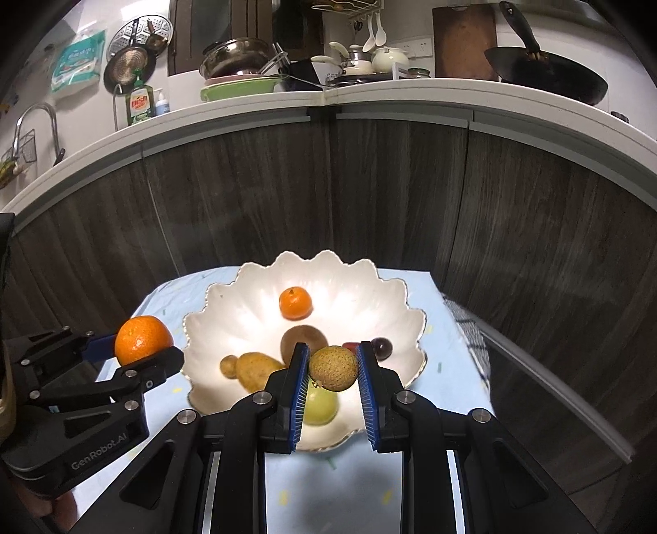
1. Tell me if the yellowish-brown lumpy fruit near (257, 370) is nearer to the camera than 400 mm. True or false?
true
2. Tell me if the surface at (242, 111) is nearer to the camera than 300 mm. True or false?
false
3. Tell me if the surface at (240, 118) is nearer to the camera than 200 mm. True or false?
false
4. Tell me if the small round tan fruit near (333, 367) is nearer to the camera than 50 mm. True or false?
false
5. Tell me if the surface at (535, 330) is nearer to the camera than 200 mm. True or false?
false
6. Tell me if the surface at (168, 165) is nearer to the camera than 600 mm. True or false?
true
